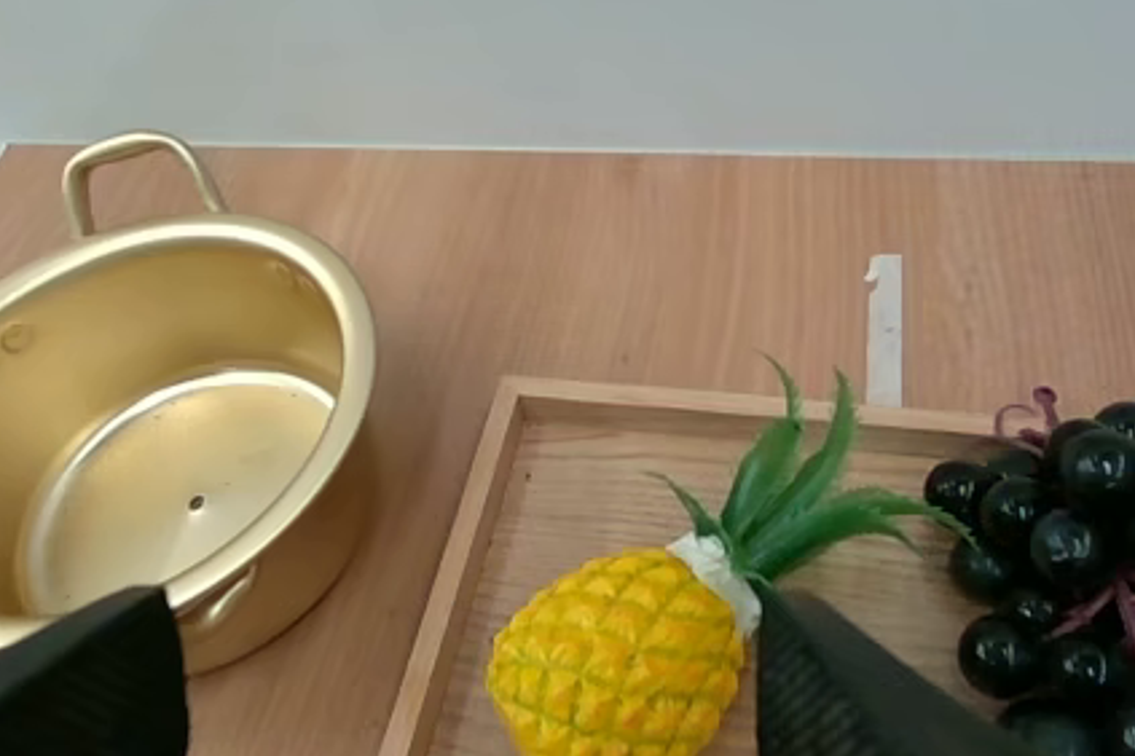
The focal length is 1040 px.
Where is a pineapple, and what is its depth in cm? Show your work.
Pixel: (613, 679)
Opposite edges: (522, 754), (844, 463)
Apparent size = √((844 - 522)² + (754 - 463)²) = 434 px
Actual size ≈ 11.1 cm
Distance = focal length × actual size / apparent size = 1040 × 11.1 / 434 = 26.6 cm
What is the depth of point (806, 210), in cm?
42.8
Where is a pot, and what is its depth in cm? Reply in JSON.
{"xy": [135, 411], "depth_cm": 39.9}
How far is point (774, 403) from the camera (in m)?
0.341
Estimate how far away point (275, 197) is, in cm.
48.5
